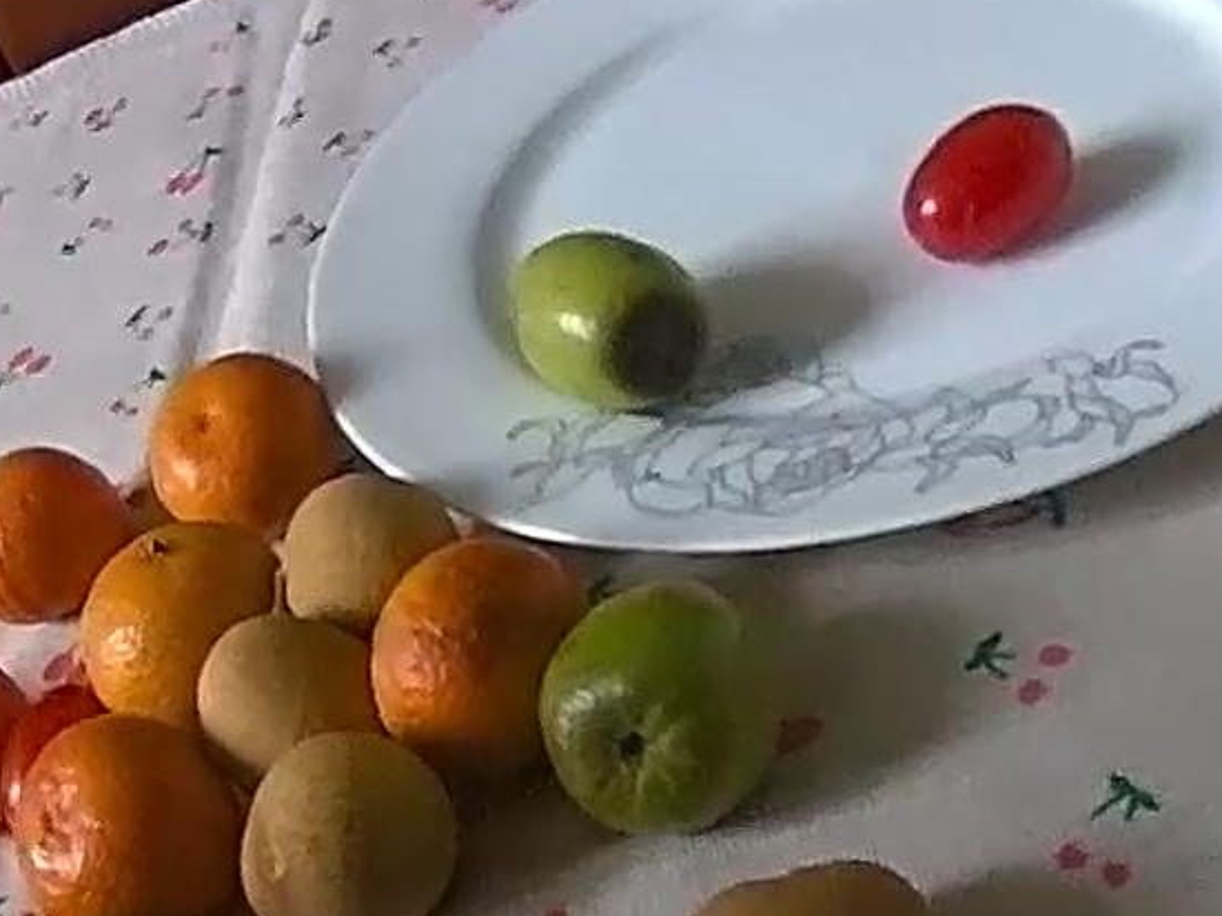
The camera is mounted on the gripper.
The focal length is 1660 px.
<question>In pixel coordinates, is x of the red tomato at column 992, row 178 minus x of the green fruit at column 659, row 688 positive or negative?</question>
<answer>positive</answer>
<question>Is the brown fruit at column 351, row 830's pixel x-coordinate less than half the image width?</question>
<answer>yes</answer>
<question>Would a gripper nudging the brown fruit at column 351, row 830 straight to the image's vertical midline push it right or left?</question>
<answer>right</answer>
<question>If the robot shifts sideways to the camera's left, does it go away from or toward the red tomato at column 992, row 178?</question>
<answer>away from</answer>
